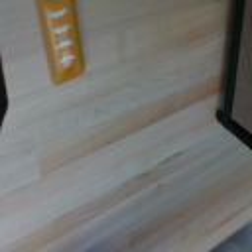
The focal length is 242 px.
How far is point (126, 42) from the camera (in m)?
0.41
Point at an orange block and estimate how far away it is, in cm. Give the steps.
Pixel: (62, 40)
Edges: (46, 43), (79, 36)
Span in pixels = √((79 − 46)² + (43 − 36)²) = 34 px
Actual span ≈ 4.6 cm
Distance from the camera = focal length × actual span / span in pixels = 242 × 4.6 / 34 = 32.7 cm
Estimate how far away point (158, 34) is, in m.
0.43
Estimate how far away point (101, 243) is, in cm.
52.3
